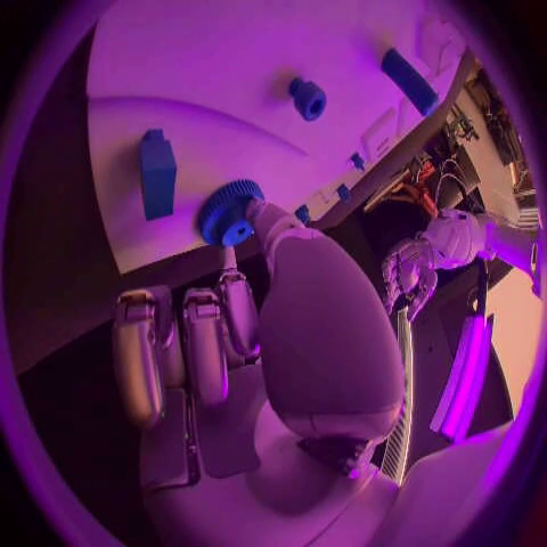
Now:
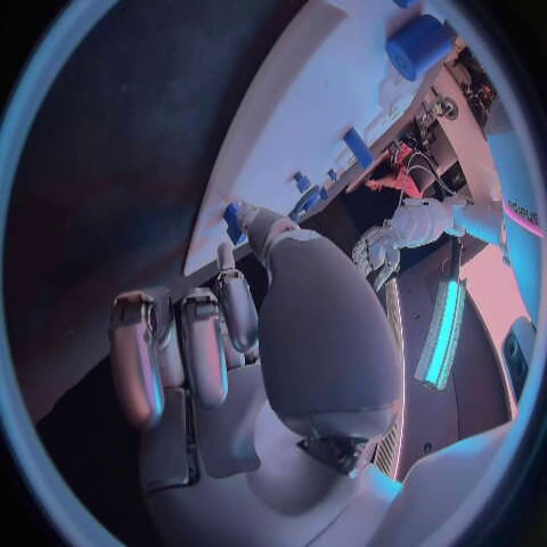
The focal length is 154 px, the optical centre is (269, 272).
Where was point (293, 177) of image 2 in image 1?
[292, 97]
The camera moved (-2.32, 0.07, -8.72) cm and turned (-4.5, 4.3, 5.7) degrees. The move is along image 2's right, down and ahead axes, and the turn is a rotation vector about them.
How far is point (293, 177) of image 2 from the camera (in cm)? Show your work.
Same point in image 1: (292, 97)
Lens distortion: too large to triangulate
Depth by eye ≈ 13.8 cm
